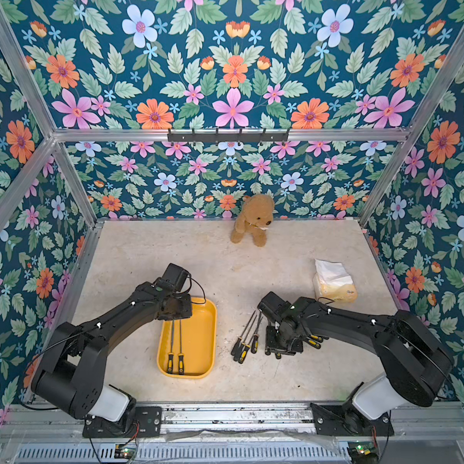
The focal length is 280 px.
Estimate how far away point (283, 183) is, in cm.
112.6
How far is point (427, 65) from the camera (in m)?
0.808
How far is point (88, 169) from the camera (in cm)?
107.4
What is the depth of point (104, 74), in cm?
81.5
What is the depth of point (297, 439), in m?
0.724
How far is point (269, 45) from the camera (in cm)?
76.0
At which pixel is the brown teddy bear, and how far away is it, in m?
(255, 217), 1.018 m
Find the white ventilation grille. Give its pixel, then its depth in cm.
(25, 453), 71.4 cm
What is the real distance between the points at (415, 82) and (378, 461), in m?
1.048
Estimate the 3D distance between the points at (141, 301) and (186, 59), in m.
0.666
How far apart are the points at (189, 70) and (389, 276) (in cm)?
101.4
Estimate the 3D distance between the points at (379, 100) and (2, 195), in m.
1.134
